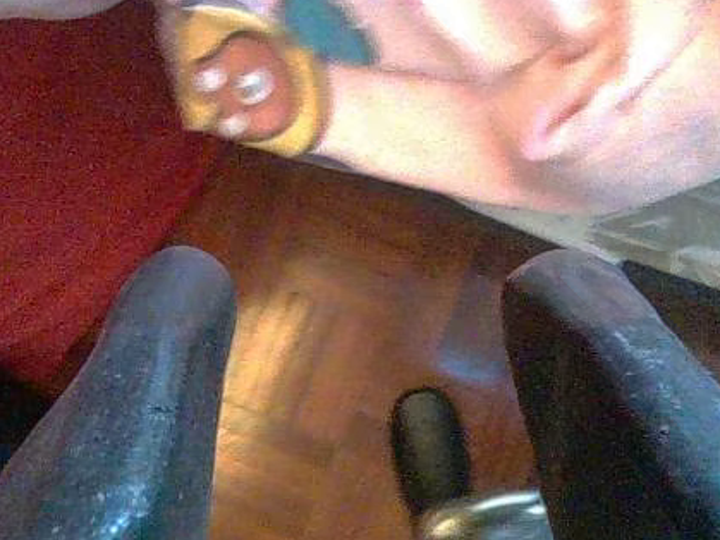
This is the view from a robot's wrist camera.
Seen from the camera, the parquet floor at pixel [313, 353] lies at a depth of 68cm.
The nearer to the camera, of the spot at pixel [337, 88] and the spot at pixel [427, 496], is the spot at pixel [337, 88].
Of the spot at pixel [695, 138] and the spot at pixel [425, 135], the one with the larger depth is the spot at pixel [425, 135].
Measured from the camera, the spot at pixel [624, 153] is 27cm away.
